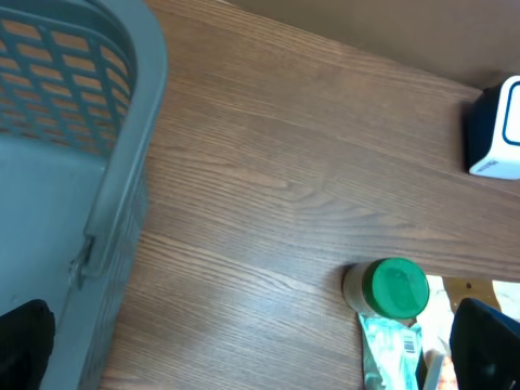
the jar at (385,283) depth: 0.38 meters
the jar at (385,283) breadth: 0.06 meters
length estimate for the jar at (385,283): 0.10 meters
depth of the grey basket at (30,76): 0.29 meters
